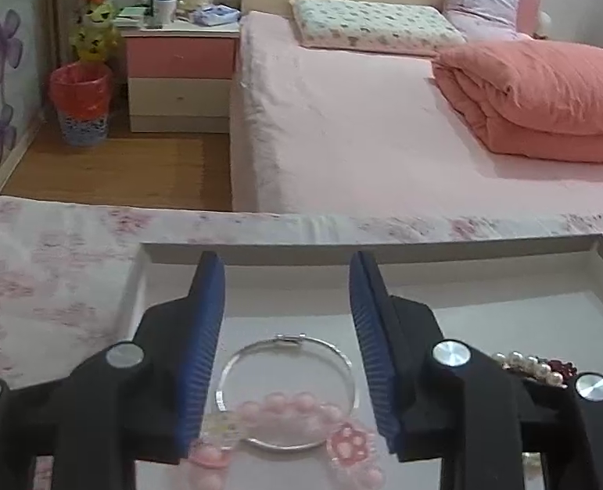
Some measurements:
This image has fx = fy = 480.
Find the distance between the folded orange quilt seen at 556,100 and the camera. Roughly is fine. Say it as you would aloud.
one hundred three centimetres
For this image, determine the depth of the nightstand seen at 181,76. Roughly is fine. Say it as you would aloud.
one hundred seventy-six centimetres
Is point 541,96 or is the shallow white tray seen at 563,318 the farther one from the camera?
point 541,96
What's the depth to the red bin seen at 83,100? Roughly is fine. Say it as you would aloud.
one hundred sixty-five centimetres
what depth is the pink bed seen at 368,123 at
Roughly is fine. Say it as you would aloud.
one hundred nineteen centimetres
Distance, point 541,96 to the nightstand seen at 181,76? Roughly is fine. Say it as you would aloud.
one hundred thirty-three centimetres
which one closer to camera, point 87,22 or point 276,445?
point 276,445
